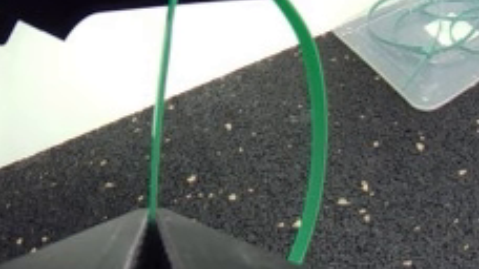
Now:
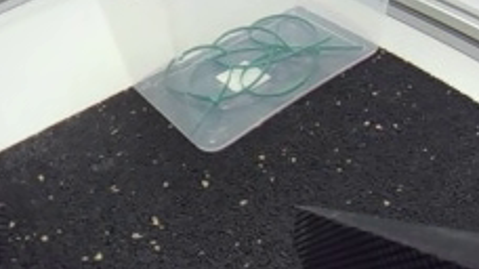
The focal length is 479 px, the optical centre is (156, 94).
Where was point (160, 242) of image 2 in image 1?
[370, 212]
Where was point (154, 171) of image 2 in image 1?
[362, 127]
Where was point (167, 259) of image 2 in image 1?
[378, 233]
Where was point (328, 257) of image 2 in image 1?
on the gripper
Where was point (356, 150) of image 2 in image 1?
out of view
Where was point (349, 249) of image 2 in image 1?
on the gripper
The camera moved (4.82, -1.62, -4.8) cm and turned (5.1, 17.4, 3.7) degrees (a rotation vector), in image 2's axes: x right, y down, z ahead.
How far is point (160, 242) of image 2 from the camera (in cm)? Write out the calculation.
Match in image 1: (370, 212)
Lens distortion: too large to triangulate
Depth ≈ 33.2 cm
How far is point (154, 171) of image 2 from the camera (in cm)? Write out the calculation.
Match in image 1: (362, 127)
Lens distortion: too large to triangulate
Depth ≈ 38.9 cm
